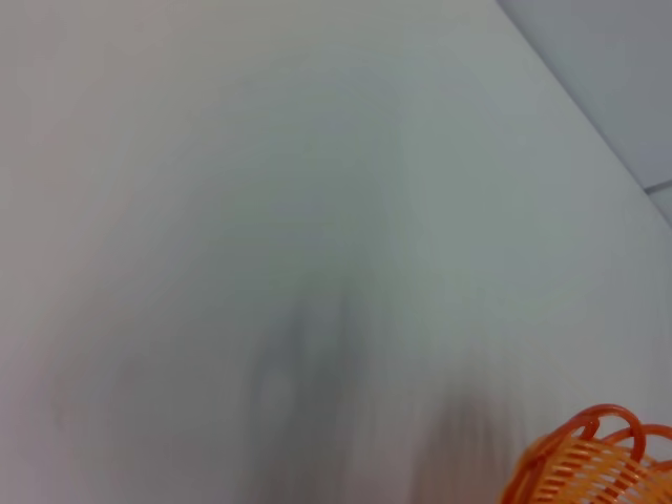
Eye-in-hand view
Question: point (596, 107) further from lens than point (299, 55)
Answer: Yep

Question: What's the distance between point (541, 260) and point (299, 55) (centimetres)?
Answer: 20.3 cm

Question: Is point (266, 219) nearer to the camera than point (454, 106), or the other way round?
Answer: Point (266, 219)

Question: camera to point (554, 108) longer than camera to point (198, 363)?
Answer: Yep

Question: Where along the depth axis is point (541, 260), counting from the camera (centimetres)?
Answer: 39.3 cm

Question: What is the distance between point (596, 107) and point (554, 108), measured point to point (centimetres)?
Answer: 6.5 cm

